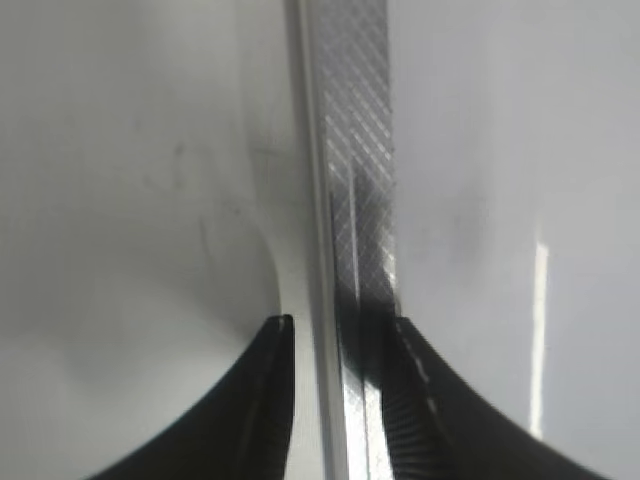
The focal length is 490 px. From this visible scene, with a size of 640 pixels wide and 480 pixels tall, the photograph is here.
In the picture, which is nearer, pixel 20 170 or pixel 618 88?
pixel 20 170

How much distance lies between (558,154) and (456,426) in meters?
0.08

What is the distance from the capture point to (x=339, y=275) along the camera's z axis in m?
0.11

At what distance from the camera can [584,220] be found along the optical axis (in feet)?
0.44

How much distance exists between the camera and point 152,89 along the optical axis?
101 mm

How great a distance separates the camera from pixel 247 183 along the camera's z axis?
108mm

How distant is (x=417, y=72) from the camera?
11.1 centimetres

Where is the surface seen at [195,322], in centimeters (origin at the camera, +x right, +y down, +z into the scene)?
(-2.9, 2.3, 11.6)

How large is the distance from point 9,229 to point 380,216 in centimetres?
7.8

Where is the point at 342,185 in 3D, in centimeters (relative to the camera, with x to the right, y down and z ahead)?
(0.5, -0.8, 10.7)

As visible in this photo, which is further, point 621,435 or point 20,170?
point 621,435

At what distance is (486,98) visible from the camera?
0.12m

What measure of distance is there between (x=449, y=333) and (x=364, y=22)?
80 mm

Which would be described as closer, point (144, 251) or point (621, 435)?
point (144, 251)

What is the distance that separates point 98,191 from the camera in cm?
10.4

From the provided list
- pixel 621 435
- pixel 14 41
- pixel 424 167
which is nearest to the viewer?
pixel 14 41

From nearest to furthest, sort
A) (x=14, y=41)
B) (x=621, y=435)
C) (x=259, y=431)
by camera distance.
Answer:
(x=259, y=431) < (x=14, y=41) < (x=621, y=435)

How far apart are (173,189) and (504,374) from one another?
10.3cm

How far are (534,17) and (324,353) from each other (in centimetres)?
9.6

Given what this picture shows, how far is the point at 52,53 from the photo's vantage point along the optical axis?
0.10 meters

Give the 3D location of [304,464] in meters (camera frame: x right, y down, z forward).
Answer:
(-0.004, 0.064, 0.132)

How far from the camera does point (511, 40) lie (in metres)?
0.12
